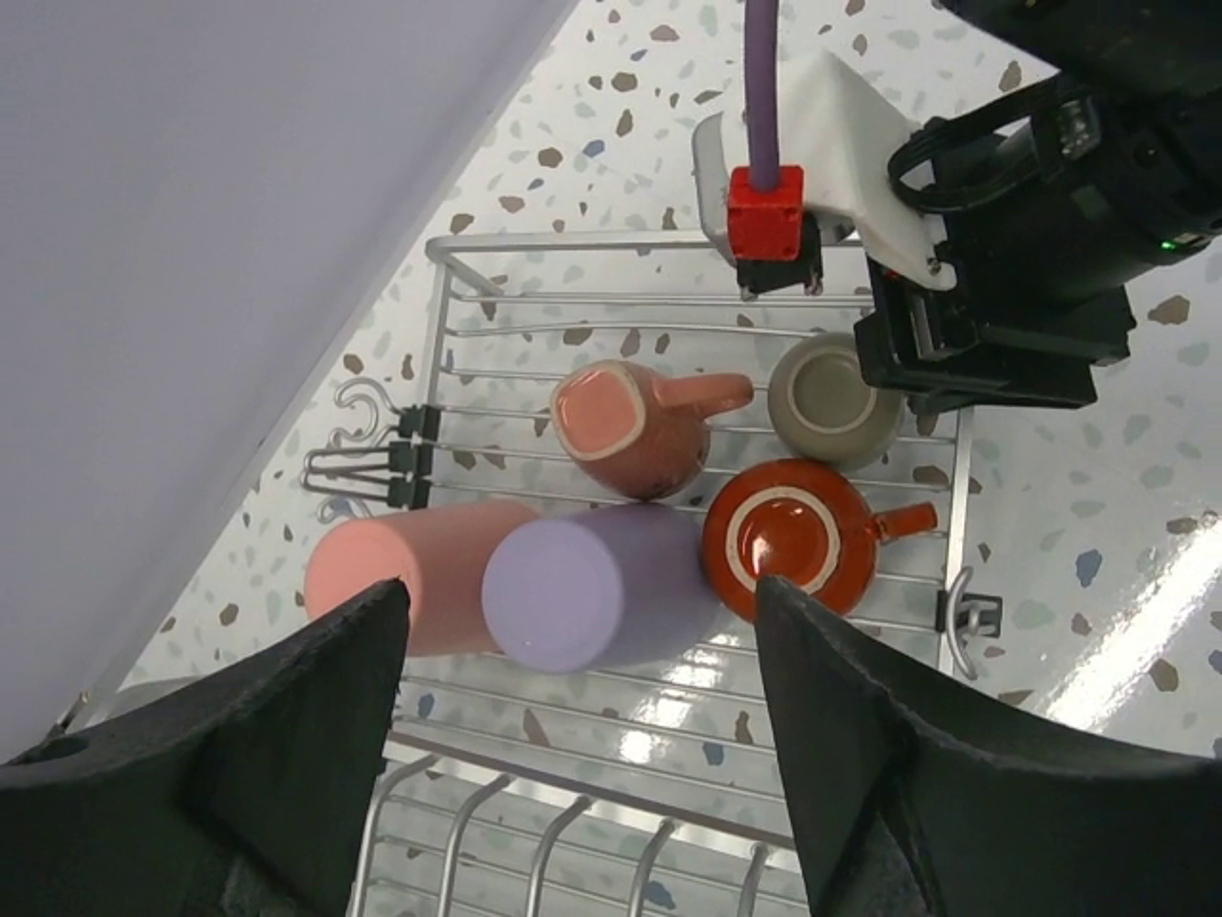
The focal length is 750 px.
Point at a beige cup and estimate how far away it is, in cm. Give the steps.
Position in the image: (837, 421)
Endpoints: (787, 352), (876, 459)
Apparent size = √((876 − 787)² + (459 − 352)²) = 139 px
Real size ≈ 6.6 cm
Depth = focal length × real size ÷ apparent size = 750 × 6.6 ÷ 139 = 35.6 cm
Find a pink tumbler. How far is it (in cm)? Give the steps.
Position in the image: (440, 549)
Endpoints: (417, 511), (428, 653)
Apparent size = √((428 − 417)² + (653 − 511)²) = 142 px
Real size ≈ 6.3 cm
Depth = focal length × real size ÷ apparent size = 750 × 6.3 ÷ 142 = 33.3 cm
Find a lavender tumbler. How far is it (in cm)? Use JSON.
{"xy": [596, 587], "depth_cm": 28.2}
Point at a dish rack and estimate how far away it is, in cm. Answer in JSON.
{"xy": [489, 782], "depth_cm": 25.0}
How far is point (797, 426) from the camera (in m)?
0.34
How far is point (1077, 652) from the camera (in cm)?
37.8
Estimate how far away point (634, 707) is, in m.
0.45
